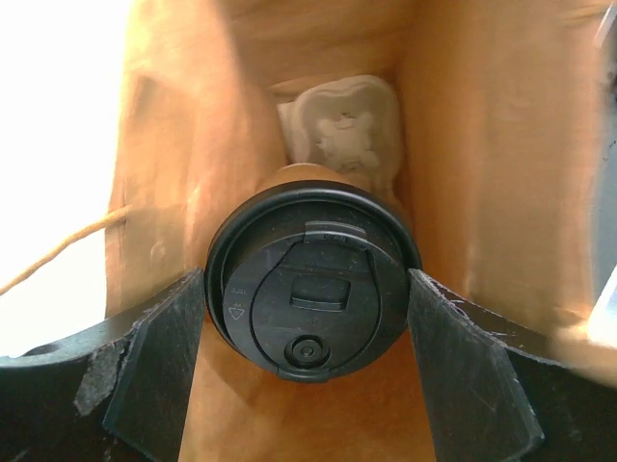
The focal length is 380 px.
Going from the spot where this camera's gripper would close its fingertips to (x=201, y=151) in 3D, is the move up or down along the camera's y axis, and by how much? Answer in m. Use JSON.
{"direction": "up", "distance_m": 0.050}

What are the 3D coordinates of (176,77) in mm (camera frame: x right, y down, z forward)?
(-49, -56, 136)

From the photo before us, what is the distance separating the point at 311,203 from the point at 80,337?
2.99 inches

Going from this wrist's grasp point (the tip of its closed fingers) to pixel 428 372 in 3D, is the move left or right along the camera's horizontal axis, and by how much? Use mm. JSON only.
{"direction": "right", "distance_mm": 40}

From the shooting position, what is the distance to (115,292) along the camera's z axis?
4.46 inches

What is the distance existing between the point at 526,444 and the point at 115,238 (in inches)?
4.56

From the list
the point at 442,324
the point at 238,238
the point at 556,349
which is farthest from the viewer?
the point at 238,238

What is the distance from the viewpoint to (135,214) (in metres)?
0.119

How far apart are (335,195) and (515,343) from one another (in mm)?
70

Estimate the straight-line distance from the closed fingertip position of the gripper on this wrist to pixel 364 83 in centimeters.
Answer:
14.3

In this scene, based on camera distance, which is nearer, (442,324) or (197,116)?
(442,324)

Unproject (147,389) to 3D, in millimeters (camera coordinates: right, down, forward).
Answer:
(-40, 39, 91)

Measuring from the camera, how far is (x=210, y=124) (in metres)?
0.156

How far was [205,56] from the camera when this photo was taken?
0.495 ft

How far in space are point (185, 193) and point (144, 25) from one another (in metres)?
0.058

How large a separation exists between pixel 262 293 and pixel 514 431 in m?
0.077

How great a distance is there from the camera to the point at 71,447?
6.7 cm

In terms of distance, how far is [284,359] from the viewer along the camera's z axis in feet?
0.418

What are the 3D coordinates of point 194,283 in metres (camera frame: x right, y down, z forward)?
(-0.040, 0.018, 0.128)

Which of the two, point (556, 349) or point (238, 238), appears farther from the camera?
point (238, 238)

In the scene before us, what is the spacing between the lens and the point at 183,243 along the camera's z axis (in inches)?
5.38

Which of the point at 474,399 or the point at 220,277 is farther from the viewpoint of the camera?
the point at 220,277

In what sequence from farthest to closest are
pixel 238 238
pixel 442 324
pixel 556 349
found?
1. pixel 238 238
2. pixel 442 324
3. pixel 556 349

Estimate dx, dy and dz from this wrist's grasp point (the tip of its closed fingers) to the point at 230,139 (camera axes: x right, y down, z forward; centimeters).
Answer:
(-3.5, -6.0, 2.3)

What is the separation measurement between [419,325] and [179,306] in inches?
3.12

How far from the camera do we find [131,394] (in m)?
0.083

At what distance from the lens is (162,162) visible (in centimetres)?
13.0
